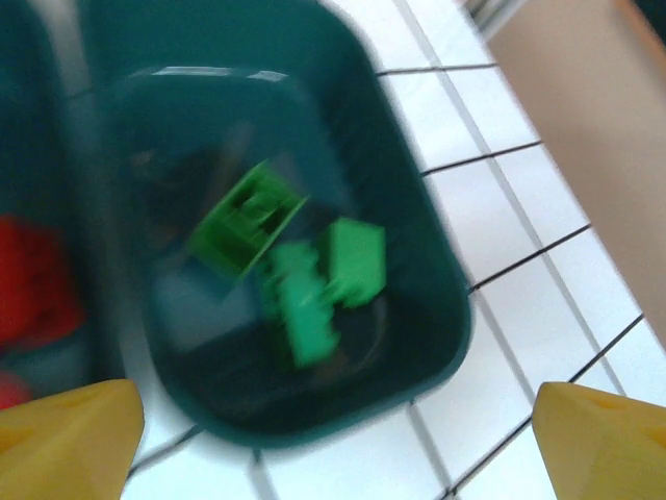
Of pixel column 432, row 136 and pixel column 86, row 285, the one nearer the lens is pixel column 86, row 285.
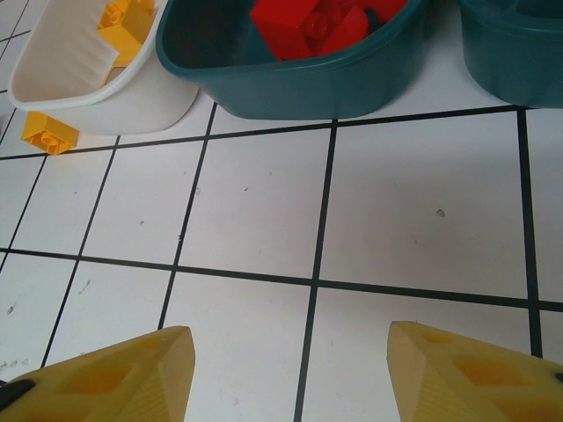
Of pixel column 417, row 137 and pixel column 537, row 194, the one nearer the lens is pixel column 537, row 194.
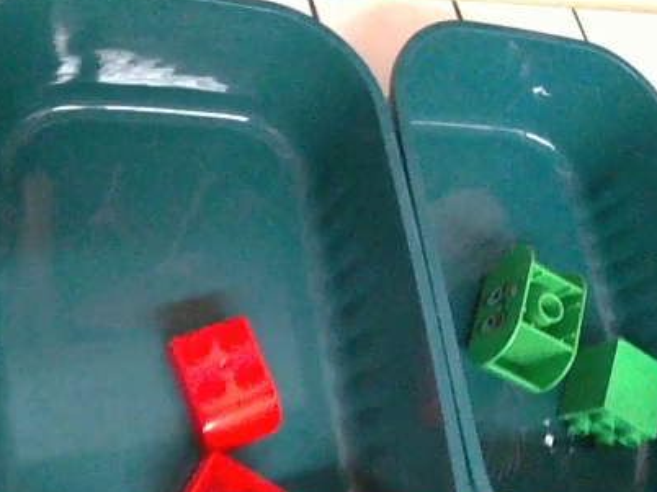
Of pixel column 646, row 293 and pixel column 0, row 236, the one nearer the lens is pixel column 0, row 236.
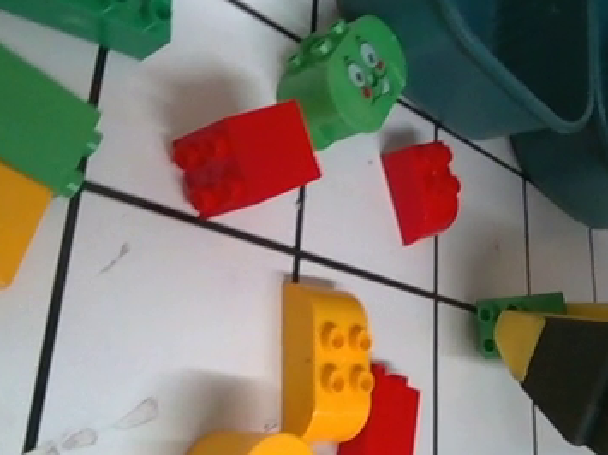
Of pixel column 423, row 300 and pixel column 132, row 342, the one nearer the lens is pixel column 132, row 342.
